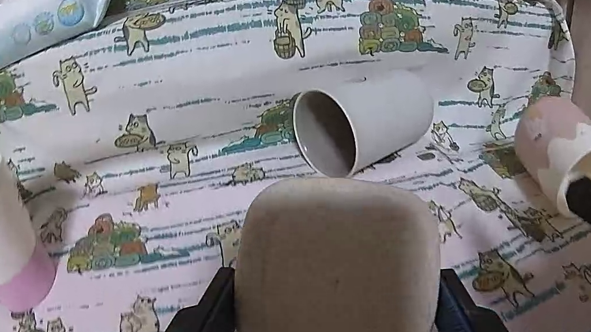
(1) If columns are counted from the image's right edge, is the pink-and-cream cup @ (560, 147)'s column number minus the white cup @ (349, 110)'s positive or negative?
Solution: negative
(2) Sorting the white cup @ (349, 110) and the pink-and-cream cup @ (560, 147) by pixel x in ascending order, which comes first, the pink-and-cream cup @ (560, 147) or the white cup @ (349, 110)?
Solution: the white cup
